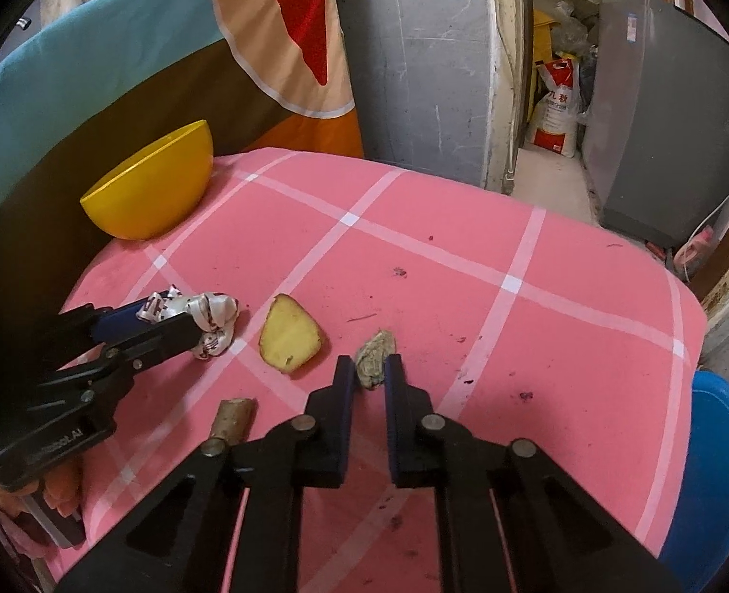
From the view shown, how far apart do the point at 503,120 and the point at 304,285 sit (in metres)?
0.495

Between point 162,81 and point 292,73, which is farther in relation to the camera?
point 292,73

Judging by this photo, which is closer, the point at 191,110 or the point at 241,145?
the point at 191,110

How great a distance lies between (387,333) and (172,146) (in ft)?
0.631

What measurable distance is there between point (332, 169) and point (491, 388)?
0.618 feet

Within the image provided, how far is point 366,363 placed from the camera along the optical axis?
0.123 meters

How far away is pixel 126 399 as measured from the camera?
12.3cm

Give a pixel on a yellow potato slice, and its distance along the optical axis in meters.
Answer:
(291,340), 0.126 meters

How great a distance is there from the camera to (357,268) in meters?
0.158

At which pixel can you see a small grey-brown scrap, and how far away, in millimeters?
(376, 352), 125 millimeters

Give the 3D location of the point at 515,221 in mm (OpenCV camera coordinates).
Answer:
(92, -45, 159)

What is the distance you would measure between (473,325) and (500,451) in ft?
0.226

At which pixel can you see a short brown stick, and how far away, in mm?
(232, 416), 108 mm

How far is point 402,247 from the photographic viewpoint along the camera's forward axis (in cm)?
16.1

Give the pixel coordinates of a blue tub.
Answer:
[717, 492]

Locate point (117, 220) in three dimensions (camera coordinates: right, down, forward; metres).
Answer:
(-0.190, -0.058, 0.162)

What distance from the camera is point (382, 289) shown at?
148mm

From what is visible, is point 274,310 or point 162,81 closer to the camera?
point 274,310

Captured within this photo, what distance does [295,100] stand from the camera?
0.325 m

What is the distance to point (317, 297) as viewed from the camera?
0.150m

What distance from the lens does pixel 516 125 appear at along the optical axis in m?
0.436
